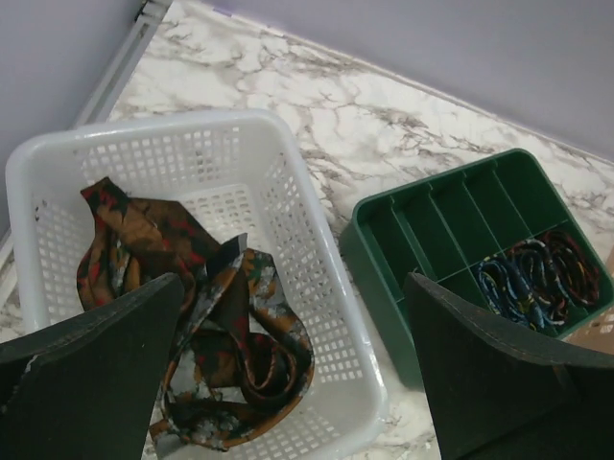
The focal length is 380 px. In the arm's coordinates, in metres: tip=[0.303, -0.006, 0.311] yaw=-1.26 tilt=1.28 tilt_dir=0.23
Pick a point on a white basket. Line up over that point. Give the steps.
White basket: pixel (231, 165)
Going straight down, the gripper lands at: (238, 344)
Gap right in the picture: about -0.020 m
Gap up in the picture: about 0.211 m
Picture right, in the arm's axes = (cos(yaw), sin(yaw)) = (cos(-1.26), sin(-1.26)) = (0.306, -0.952)
Picture up, in the arm's axes = (-sin(yaw), cos(yaw)) = (0.952, 0.306)
Move = gap right * picture right + gap up * picture up = -0.020 * (0.306, -0.952) + 0.211 * (0.952, 0.306) = (0.195, 0.084) m
Goal = tip + move = (0.303, -0.006) + (0.195, 0.084) = (0.498, 0.078) m
Distance to move = sqrt(0.195^2 + 0.084^2) = 0.212 m
Lined up to begin with (within 0.02 m)? 0.212 >= 0.02, so no
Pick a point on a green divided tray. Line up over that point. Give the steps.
Green divided tray: pixel (437, 224)
Going straight down, the gripper lands at: (238, 344)
Gap right in the picture: about 0.241 m
Gap up in the picture: about 0.157 m
Picture right, in the arm's axes = (cos(yaw), sin(yaw)) = (cos(-1.26), sin(-1.26)) = (0.306, -0.952)
Picture up, in the arm's axes = (-sin(yaw), cos(yaw)) = (0.952, 0.306)
Move = gap right * picture right + gap up * picture up = 0.241 * (0.306, -0.952) + 0.157 * (0.952, 0.306) = (0.223, -0.181) m
Goal = tip + move = (0.303, -0.006) + (0.223, -0.181) = (0.526, -0.187) m
Distance to move = sqrt(0.223^2 + (-0.181)^2) = 0.287 m
Lined up to begin with (within 0.02 m)? 0.287 >= 0.02, so no
